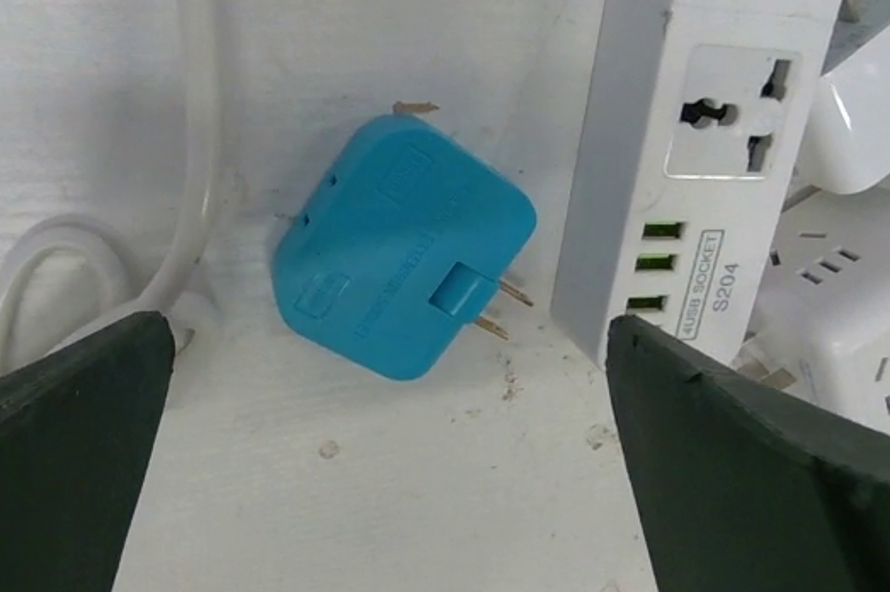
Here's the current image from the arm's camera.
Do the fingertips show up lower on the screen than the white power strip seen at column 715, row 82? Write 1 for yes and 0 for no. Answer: 1.
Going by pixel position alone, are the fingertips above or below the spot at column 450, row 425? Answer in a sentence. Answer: In the photo, the fingertips are above the spot at column 450, row 425.
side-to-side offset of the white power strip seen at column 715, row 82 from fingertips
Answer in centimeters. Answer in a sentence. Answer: The off-center distance of the white power strip seen at column 715, row 82 from the gripper centerline is 8.0 cm to the right.
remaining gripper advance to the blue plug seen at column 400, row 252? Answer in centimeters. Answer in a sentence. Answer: The gripper's remaining advance to be level with the blue plug seen at column 400, row 252 is 3.9 cm.
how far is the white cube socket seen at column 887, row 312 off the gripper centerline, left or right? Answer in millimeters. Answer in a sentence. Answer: The lateral move that lines the hand up with the white cube socket seen at column 887, row 312 is 131 mm to the right.
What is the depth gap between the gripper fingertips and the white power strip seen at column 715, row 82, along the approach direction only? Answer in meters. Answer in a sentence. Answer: For the fingertips to be even with the white power strip seen at column 715, row 82, the arm must advance 0.067 m.
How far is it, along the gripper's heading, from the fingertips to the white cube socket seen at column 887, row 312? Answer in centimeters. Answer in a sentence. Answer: Along the tool axis, the white cube socket seen at column 887, row 312 sits beyond the tool tip by 2.8 cm.
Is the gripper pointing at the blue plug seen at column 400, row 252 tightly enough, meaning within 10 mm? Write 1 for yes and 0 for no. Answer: 0
